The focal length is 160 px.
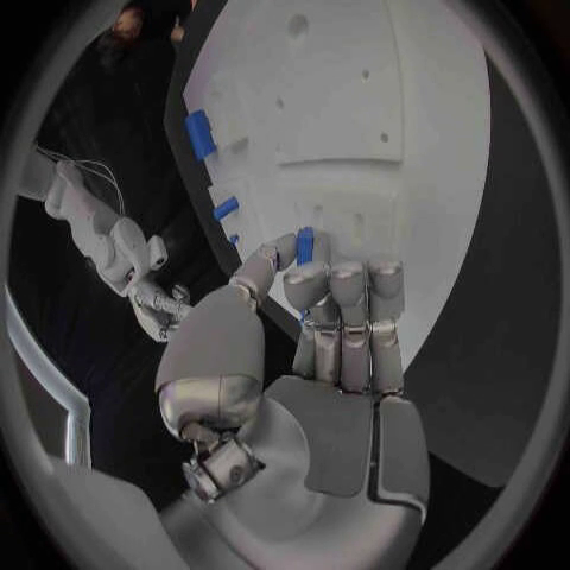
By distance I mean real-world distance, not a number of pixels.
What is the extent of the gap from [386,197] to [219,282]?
125.5cm

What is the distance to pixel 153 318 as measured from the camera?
0.837ft

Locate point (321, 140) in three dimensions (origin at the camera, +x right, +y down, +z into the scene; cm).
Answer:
(2.3, -8.3, 9.7)

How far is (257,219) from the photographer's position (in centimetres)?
21.5

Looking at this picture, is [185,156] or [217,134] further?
[185,156]

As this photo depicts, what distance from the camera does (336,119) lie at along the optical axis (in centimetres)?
8.1

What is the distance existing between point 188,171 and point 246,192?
32.7cm

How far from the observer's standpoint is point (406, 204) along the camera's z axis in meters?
0.086

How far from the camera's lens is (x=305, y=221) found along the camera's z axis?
0.148m

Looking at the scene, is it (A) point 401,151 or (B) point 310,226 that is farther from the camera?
(B) point 310,226

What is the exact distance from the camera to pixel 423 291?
0.104 m

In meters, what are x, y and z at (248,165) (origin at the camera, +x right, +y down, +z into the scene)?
(-0.049, -0.116, 0.173)

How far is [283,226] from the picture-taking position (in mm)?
184

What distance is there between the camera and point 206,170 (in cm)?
27.7

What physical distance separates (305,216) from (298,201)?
0.52 inches

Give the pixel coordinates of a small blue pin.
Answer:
(305, 244)

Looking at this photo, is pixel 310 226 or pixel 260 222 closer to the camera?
pixel 310 226
